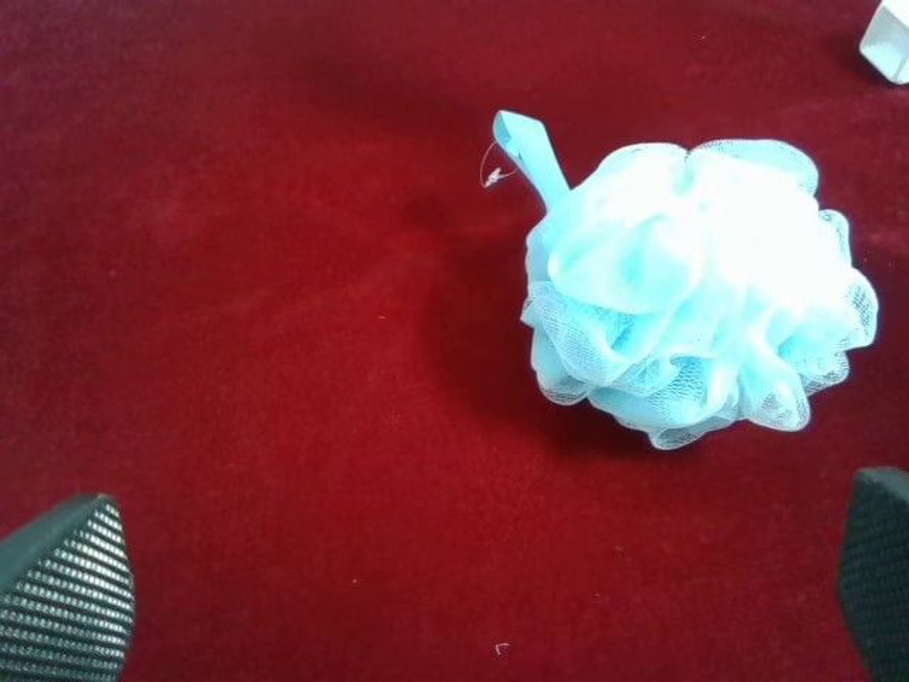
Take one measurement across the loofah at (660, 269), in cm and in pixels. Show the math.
True size ≈ 13.1 cm
Edge pixels: (529, 289), (848, 242)
Size in the image = √((848 − 529)² + (289 − 242)²) = 322 px
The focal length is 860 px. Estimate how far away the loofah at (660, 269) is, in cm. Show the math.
Depth = focal length × true size ÷ size in the image = 860 × 13.1 ÷ 322 = 35.0 cm
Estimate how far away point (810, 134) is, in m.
0.523
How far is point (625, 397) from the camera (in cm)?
35.7
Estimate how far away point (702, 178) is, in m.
0.350
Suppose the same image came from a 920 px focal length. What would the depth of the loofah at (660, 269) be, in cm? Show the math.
Depth = focal length × true size ÷ size in the image = 920 × 13.1 ÷ 322 = 37.4 cm
